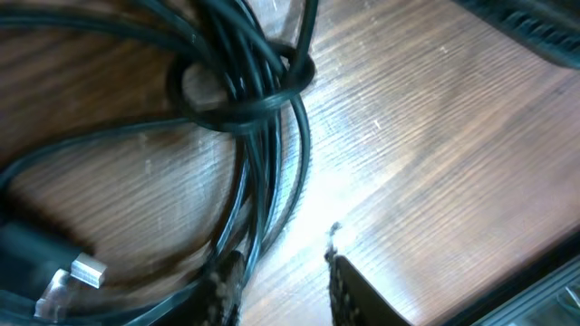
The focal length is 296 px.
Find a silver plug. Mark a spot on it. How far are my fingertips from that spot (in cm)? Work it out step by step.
Where the fingertips would meet: at (287, 267), depth: about 9.5 cm
Silver plug: at (79, 270), depth: about 11.4 cm
Ahead = object depth - fingertip depth = 11.4 - 9.5 = 1.9 cm
Right of the fingertips: about -8.2 cm
Down from the fingertips: about 0.8 cm
Total distance = sqrt(ahead^2 + right^2 + down^2) = sqrt(1.9^2 + (-8.2)^2 + 0.8^2) = 8.5 cm
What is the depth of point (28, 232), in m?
0.102
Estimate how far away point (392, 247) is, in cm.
19.4
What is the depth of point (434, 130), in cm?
15.4
